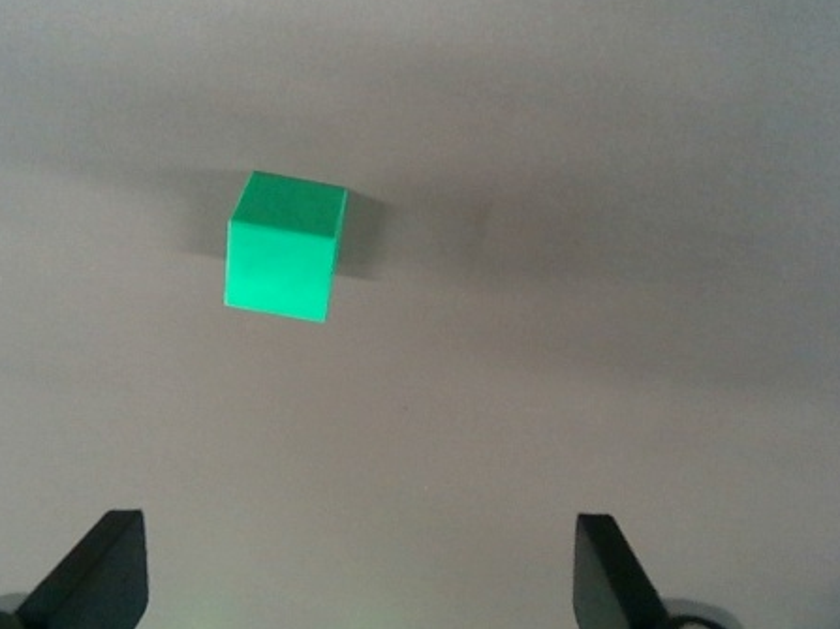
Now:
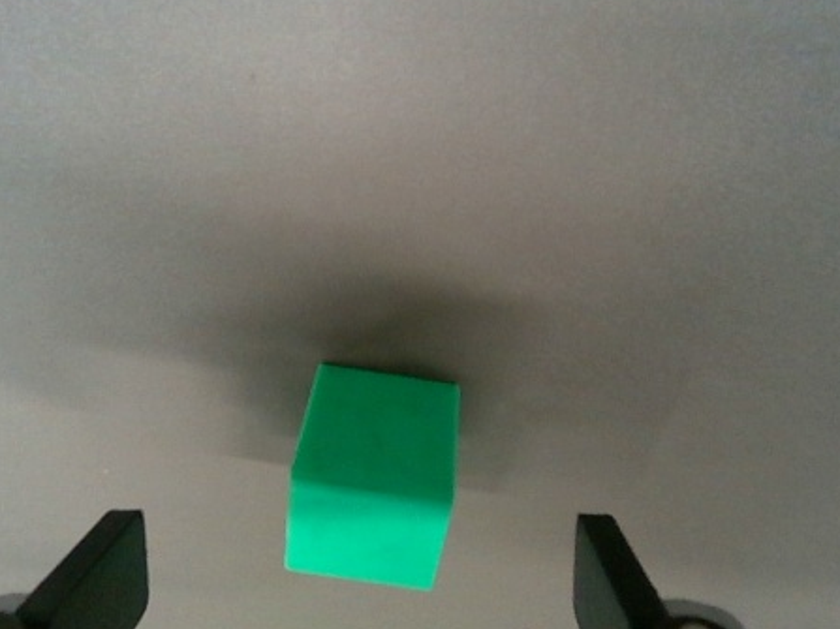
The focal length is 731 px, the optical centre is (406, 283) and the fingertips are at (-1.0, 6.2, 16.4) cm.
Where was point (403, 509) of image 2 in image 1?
[302, 242]
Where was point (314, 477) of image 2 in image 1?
[245, 221]
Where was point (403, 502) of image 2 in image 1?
[302, 235]
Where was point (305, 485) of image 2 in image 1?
[239, 224]
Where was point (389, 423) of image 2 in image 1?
[299, 207]
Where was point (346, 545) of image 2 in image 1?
[270, 284]
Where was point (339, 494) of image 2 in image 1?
[260, 232]
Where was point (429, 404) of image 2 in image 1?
[325, 196]
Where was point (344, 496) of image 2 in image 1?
[264, 233]
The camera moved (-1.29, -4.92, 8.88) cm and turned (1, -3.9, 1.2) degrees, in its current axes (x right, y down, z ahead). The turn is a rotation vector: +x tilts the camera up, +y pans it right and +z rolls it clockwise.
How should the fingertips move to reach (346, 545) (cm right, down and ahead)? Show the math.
Same point in image 1: (270, 284)
Lens distortion: small
Without the rotation = (270, 284) rotated by (-1, 3.9, -1.2) degrees = (321, 299)
Shift in y = 299 − 545 = -246 px
Pixels from centre = 299 − 283 = 16 px
Depth = (focal length × move down − pixels from centre × move ahead) ÷ shift = (731 × (-4.92) − 16 × 8.88) ÷ (-246) = (-3596.52 − 142.08) ÷ (-246) = -3738.6 ÷ (-246) = 15.2 cm
Right of the camera = (x − centre x) × depth ÷ focal length = (346 − 406) × 15.2 ÷ 731 = -1.2 cm
Down from the camera = (y − centre y) × depth ÷ focal length = (545 − 283) × 15.2 ÷ 731 = 5.4 cm
From the fingertips = (right, down, depth) − fingertips = (-1.2, 5.4, 15.2) − (-1.0, 6.2, 16.4) = (-0.2, -0.8, -1.2) cm
Between the fingers? yes
